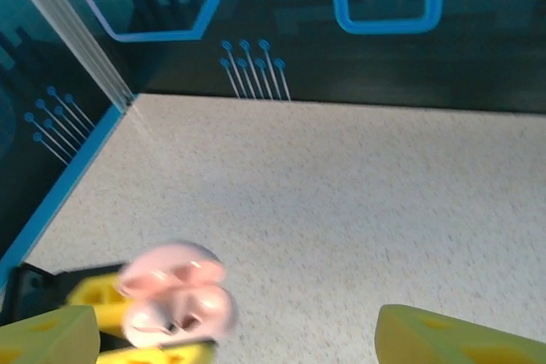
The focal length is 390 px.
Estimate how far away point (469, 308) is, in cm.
43.8
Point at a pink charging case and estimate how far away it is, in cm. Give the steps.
Position in the image: (181, 307)
Edge pixels: (167, 244), (183, 343)
Apparent size = √((183 - 167)² + (343 - 244)²) = 100 px
Actual size ≈ 4.2 cm
Depth = focal length · actual size / apparent size = 390 · 4.2 / 100 = 16.4 cm
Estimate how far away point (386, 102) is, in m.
0.643
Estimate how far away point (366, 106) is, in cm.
66.1
